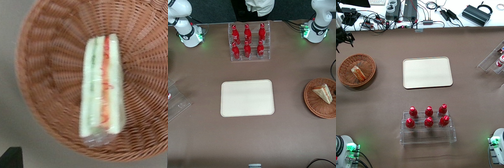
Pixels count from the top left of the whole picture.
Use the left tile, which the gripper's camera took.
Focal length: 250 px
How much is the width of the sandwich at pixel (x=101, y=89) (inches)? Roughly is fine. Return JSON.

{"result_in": 2}

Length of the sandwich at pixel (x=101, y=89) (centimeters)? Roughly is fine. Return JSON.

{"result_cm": 16}

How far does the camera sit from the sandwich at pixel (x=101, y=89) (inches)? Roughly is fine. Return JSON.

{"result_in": 13}

